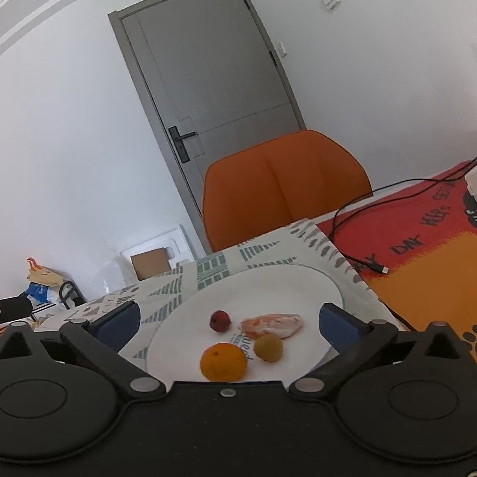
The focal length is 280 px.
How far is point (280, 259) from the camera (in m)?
0.421
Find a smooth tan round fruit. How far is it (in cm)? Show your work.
Position in the image: (268, 347)
Opposite edges: (253, 348), (283, 348)
Size in pixels = 283 - 253 = 30 px
Actual size ≈ 2.7 cm
Distance from the camera = focal length × actual size / size in pixels = 280 × 2.7 / 30 = 25.2 cm
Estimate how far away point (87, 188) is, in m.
1.630
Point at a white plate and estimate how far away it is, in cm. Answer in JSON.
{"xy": [285, 289], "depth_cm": 31.0}
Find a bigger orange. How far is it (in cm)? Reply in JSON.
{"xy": [223, 362], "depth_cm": 22.4}
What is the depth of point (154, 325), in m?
0.381
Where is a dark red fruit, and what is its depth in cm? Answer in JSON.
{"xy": [220, 320], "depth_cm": 30.4}
